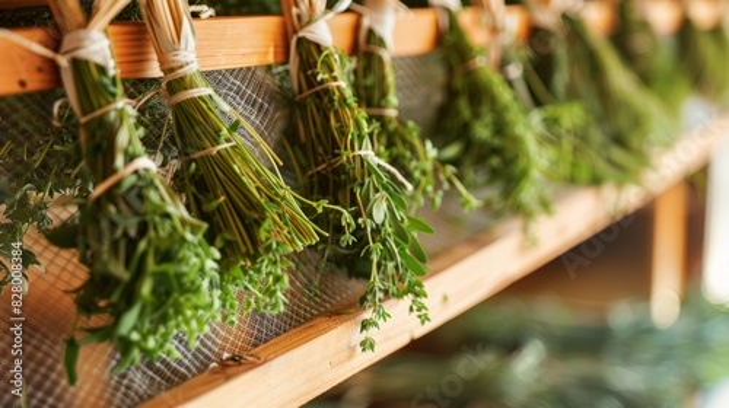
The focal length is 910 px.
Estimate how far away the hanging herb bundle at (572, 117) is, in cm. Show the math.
Edges: (537, 31), (632, 181)
Real span ≈ 28.4 cm
Span in pixels = sqrt((632 - 537)^2 + (181 - 31)^2) = 178 px
Distance from the camera = focal length * real span / span in pixels = 910 * 28.4 / 178 = 145.2 cm
